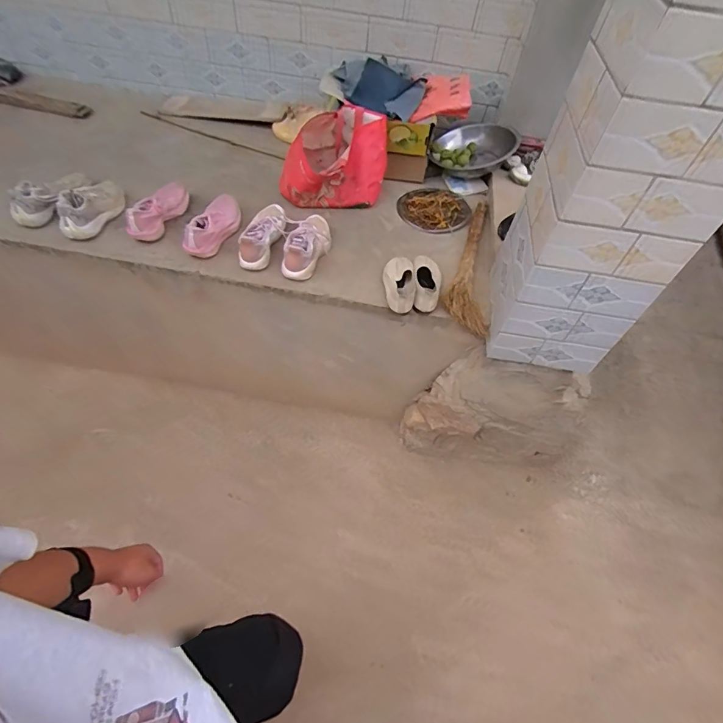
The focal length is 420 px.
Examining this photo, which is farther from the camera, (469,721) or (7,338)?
(7,338)

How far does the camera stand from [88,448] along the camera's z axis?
1.550 m

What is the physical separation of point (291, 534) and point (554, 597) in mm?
913

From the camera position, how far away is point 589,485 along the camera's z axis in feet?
5.285

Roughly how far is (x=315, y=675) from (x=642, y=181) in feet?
4.807

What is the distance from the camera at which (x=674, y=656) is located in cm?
133.4

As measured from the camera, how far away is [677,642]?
1.356 m

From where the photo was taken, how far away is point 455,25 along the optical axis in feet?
5.029

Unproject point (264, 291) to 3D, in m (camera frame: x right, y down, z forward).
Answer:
(-0.289, -0.210, 1.263)

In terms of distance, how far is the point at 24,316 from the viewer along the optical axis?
148.2cm

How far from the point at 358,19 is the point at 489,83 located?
0.550m

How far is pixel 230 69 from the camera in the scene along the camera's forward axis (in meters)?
1.768

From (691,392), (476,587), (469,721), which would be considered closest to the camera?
(469,721)

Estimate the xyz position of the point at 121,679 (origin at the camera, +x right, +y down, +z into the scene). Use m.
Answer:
(-0.205, 0.272, 0.361)

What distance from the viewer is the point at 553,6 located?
142.1cm

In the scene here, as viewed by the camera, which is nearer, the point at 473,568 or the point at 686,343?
the point at 473,568

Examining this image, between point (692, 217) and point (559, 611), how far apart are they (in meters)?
1.241

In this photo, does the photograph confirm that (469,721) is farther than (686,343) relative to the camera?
No

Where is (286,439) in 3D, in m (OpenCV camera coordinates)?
(-0.289, 0.303, 1.635)

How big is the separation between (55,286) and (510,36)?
70.01 inches

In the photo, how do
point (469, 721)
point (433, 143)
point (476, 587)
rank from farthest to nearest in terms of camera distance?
point (433, 143) → point (476, 587) → point (469, 721)

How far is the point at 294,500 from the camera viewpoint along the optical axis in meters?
1.519

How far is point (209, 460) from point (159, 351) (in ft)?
1.474
